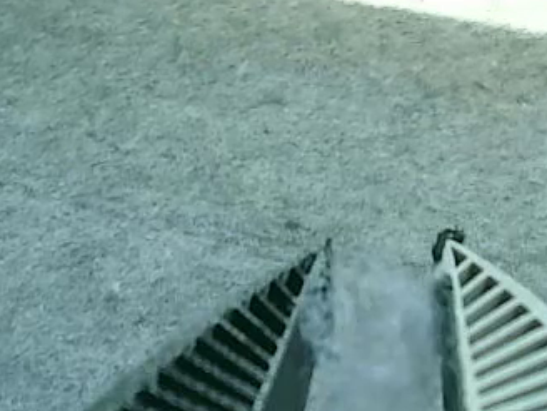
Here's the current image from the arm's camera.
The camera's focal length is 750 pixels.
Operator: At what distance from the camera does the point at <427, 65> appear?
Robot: Approximately 11.8 in.
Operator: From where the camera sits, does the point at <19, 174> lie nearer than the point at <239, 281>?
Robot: No
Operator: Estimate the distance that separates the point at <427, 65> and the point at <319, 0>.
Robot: ~2.8 in
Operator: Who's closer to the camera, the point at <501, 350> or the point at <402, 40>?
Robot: The point at <501, 350> is closer.
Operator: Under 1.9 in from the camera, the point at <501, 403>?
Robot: No
